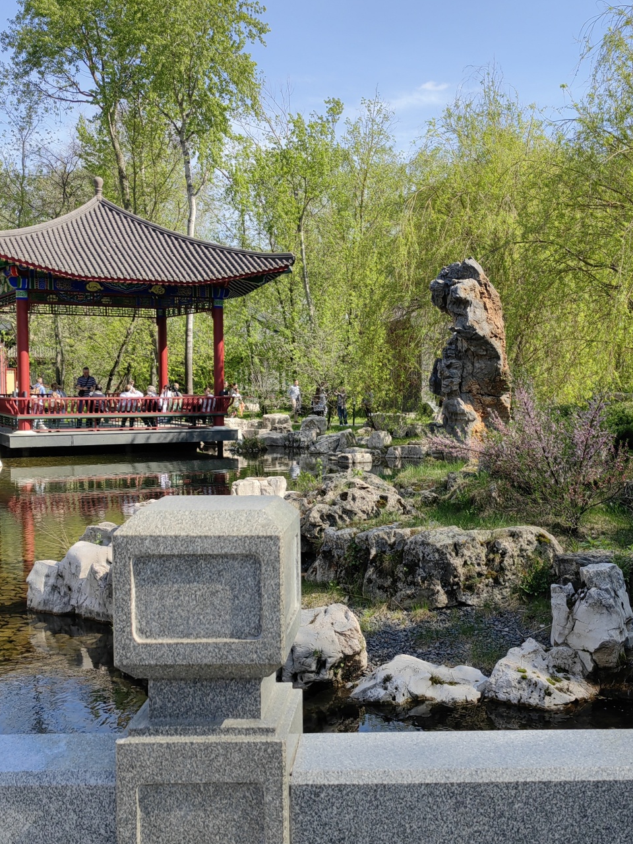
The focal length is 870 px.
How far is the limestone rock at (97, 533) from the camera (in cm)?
769.9
